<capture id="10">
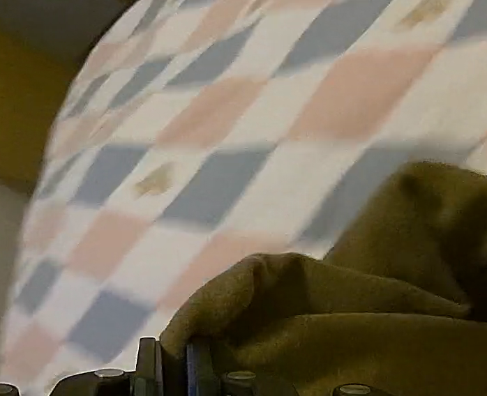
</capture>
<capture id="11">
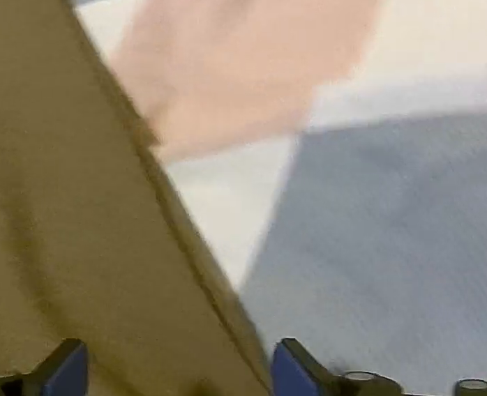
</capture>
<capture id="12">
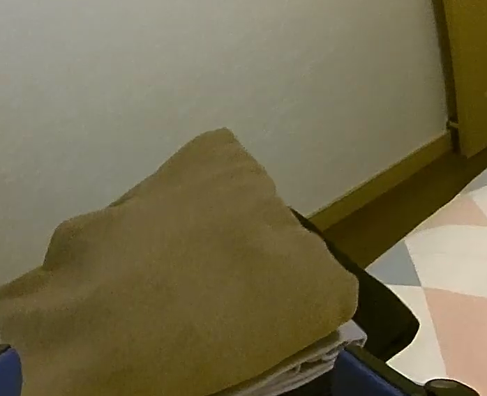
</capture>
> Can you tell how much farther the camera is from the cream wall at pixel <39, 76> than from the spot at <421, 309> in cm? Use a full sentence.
Taking the spot at <421, 309> as the reference, the cream wall at pixel <39, 76> is farther away by 56.0 cm.
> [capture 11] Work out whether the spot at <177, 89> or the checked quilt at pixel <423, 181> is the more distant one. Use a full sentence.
Between the spot at <177, 89> and the checked quilt at pixel <423, 181>, the one lying at greater depth is the spot at <177, 89>.
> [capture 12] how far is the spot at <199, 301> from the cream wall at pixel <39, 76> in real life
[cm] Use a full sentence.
The estimated distance from the spot at <199, 301> to the cream wall at pixel <39, 76> is 102.2 cm.
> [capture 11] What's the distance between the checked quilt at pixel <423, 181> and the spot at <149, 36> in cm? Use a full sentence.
The estimated distance from the spot at <149, 36> to the checked quilt at pixel <423, 181> is 14.9 cm.
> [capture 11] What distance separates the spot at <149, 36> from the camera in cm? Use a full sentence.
Judging by eye, the spot at <149, 36> is 25.1 cm from the camera.
